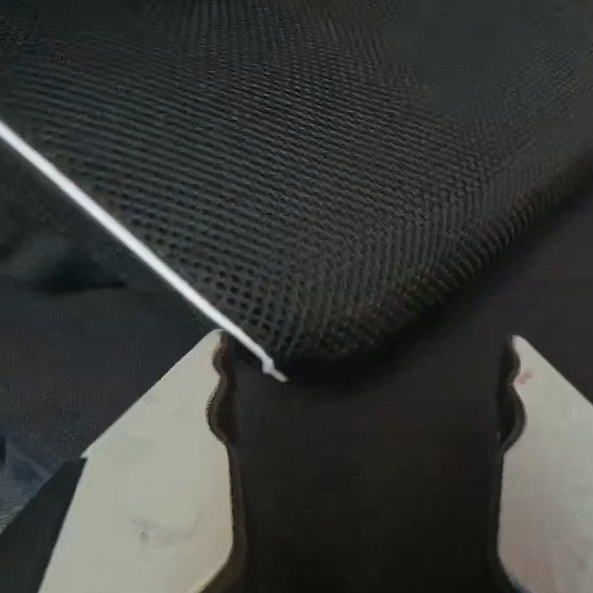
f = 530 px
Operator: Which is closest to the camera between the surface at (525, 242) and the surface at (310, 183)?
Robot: surface at (310, 183)
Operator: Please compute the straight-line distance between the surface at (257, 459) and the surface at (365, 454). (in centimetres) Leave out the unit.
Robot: 4.1
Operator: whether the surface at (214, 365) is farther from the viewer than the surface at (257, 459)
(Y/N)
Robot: N
